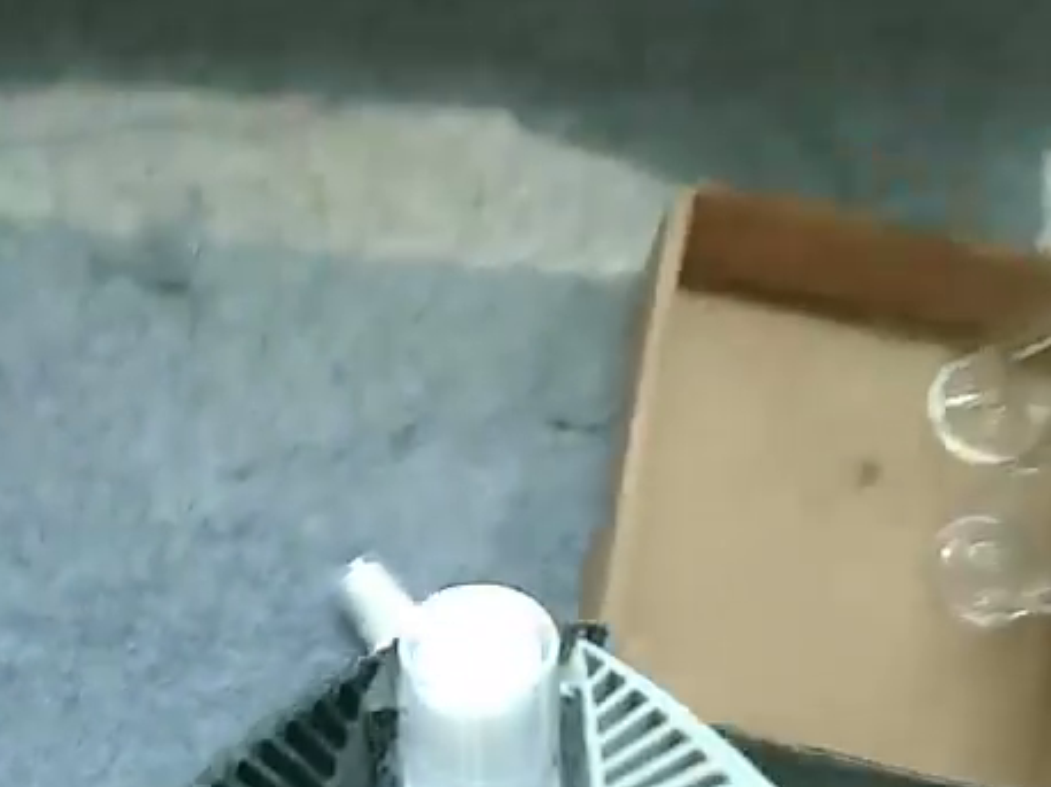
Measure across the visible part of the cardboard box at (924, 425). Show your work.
Physical size ≈ 15.6 cm
Edge pixels: (855, 757), (962, 243)
Size in pixels = sqrt((962 - 855)^2 + (757 - 243)^2) = 525 px
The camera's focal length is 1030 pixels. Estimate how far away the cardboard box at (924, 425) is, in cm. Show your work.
Distance = focal length * physical size / size in pixels = 1030 * 15.6 / 525 = 30.6 cm
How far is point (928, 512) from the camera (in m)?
0.329
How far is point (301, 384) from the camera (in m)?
0.332
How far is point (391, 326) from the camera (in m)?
0.338
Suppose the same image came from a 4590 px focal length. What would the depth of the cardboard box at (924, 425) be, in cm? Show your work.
Distance = focal length * physical size / size in pixels = 4590 * 15.6 / 525 = 136.4 cm
